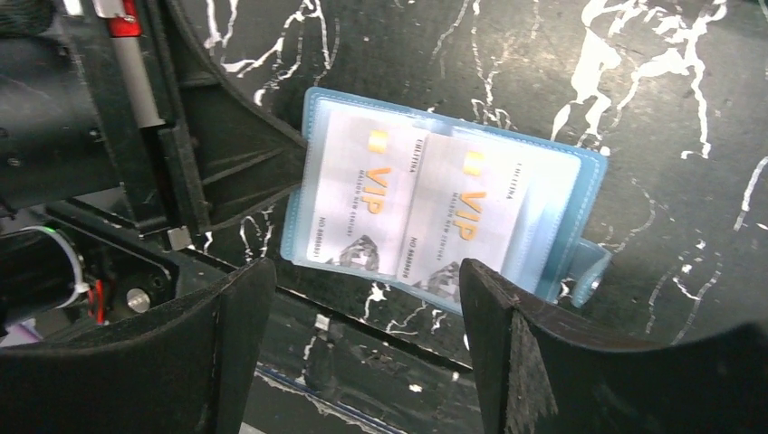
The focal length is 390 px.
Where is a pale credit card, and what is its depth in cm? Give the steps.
Position in the image: (374, 149)
Edge pixels: (350, 267), (380, 121)
Apparent size = √((380 − 350)² + (267 − 121)²) = 149 px
Real size ≈ 8.2 cm
Depth = focal length × real size ÷ apparent size = 390 × 8.2 ÷ 149 = 21.5 cm
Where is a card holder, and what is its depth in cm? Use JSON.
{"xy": [548, 257], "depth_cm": 20.3}
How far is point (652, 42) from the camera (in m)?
0.18
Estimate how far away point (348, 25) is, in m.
0.21
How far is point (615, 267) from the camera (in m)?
0.21
